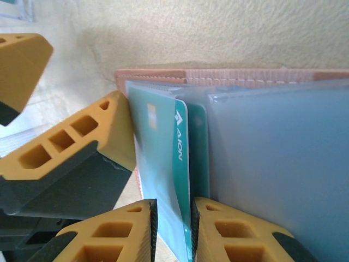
up or down, tool frame, gripper line to the teal credit card near (163, 153), how far
(in mm) No need to be exact. Return JSON. Count down as positive. Answer: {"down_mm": -20}
Q: lateral offset of the teal credit card near (163, 153) from the end effector's fingertips. (in mm) No need to be exact. Return JSON. Use signs: + is right. Answer: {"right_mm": -5}
how far till the fingertips are even with the teal credit card near (163, 153)
(in mm) No need to be exact. Return JSON. Answer: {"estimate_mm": 12}
